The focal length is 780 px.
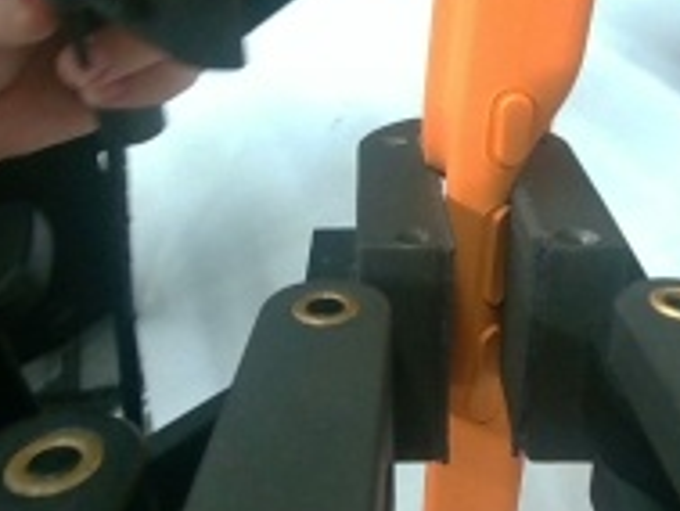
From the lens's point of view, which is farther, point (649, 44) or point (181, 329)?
point (181, 329)

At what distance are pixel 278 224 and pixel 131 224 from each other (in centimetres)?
11.4

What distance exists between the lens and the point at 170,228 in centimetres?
40.8

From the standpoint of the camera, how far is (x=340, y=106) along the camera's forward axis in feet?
1.277

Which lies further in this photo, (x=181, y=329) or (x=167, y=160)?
(x=167, y=160)

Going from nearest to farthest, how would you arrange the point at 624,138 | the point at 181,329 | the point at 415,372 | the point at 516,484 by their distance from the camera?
the point at 415,372, the point at 516,484, the point at 624,138, the point at 181,329

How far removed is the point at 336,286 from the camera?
8.1 centimetres

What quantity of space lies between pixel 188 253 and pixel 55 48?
13.0cm

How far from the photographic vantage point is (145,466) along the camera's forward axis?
0.063 m

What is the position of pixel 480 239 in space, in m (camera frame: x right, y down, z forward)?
(0.017, -0.002, 0.096)

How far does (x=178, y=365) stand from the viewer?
1.106ft

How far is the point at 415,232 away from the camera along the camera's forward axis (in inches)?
3.38

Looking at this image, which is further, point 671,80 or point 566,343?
point 671,80

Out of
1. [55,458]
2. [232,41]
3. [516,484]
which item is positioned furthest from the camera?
[232,41]

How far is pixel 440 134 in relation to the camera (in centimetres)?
9.5

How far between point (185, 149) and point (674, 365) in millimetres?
411

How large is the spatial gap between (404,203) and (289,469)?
4.2cm

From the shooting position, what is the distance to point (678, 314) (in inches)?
2.84

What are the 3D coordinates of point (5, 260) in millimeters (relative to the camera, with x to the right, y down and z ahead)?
(-155, 2, 379)

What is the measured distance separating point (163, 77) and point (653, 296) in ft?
0.688

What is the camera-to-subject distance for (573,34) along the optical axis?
0.086 meters

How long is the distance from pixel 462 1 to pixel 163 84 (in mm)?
188

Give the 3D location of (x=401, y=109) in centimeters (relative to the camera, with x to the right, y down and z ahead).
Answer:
(2.9, -6.8, 35.9)
